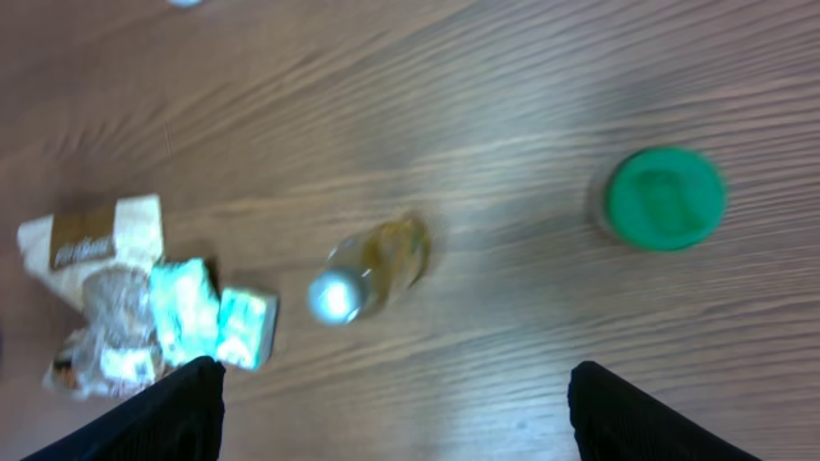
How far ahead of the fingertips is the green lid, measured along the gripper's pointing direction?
Roughly 16.8 cm.

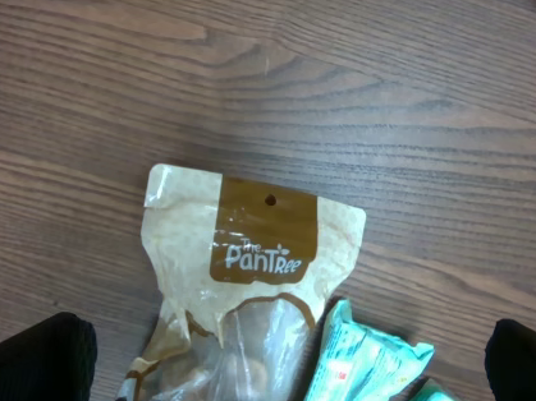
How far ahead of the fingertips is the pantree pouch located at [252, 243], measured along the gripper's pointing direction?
Roughly 14.3 cm.

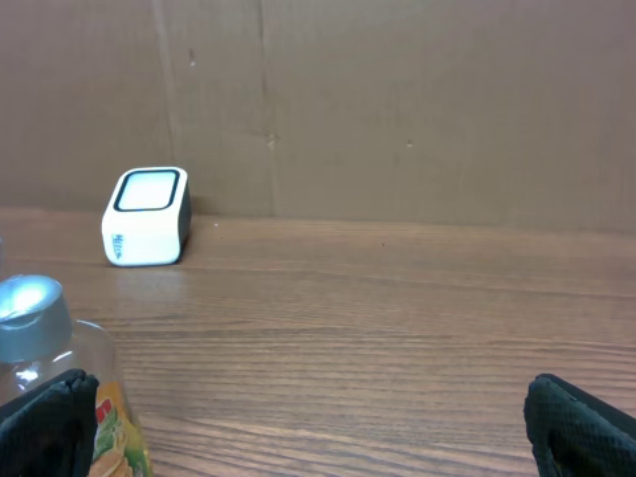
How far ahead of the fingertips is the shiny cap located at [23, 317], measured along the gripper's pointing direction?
Roughly 7.1 cm.

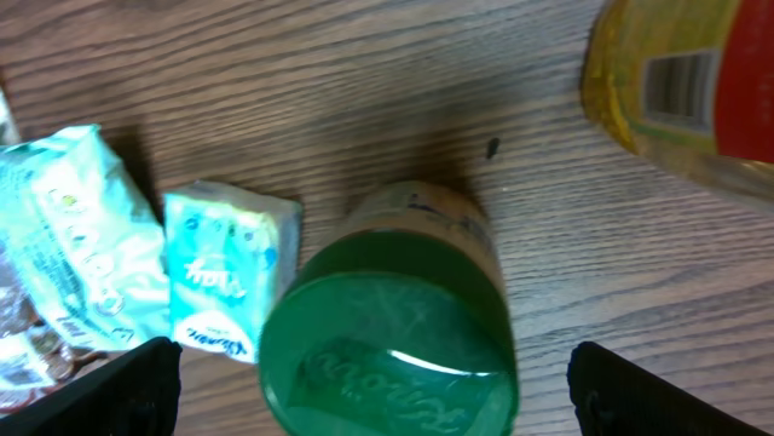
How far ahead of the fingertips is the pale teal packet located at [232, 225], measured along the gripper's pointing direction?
Roughly 6.8 cm.

